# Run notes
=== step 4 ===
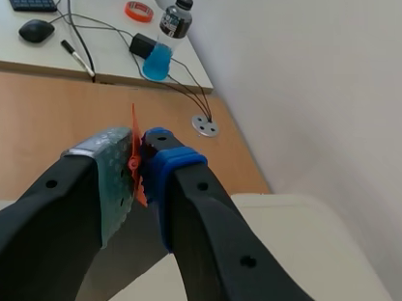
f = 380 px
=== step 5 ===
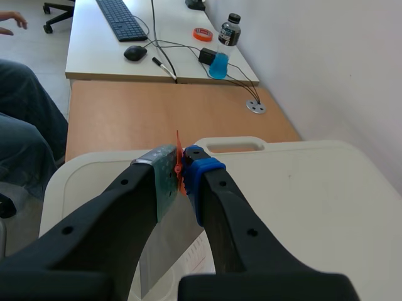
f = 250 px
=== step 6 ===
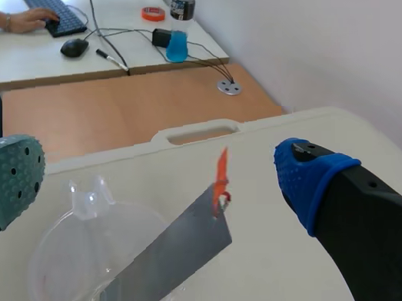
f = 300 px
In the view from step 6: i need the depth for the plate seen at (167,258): 19.9 cm
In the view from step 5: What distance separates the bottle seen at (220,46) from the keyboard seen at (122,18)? 47.8 cm
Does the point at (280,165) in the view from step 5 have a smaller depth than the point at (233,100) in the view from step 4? Yep
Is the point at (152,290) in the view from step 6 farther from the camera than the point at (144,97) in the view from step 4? Nope
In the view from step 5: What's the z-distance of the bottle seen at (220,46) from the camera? 85.6 cm
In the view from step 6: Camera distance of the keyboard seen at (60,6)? 102.7 cm
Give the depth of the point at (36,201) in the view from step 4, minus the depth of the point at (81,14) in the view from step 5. -92.1 cm
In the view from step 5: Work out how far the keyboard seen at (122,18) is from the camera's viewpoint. 102.4 cm
